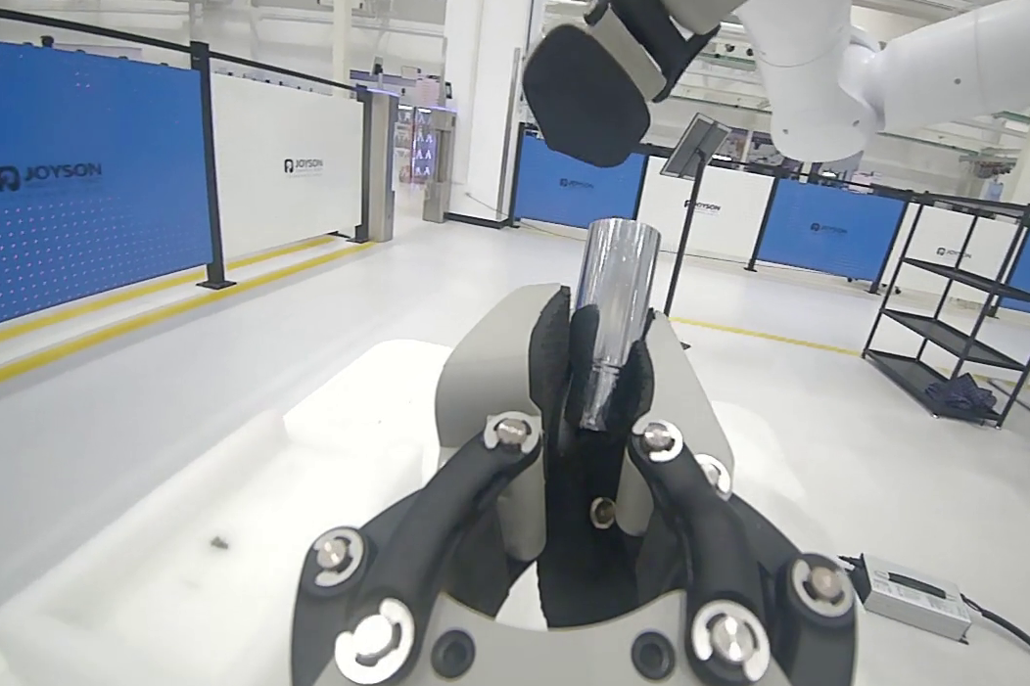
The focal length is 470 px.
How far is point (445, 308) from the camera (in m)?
2.70
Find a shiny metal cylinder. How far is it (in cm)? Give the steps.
Pixel: (619, 261)
Edge pixels: (589, 428), (626, 219)
Size in pixels = √((626 − 589)² + (428 − 219)²) = 212 px
Actual size ≈ 5.1 cm
Depth = focal length × actual size / size in pixels = 470 × 5.1 / 212 = 11.3 cm
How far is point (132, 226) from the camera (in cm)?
195.6
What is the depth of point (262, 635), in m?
0.26
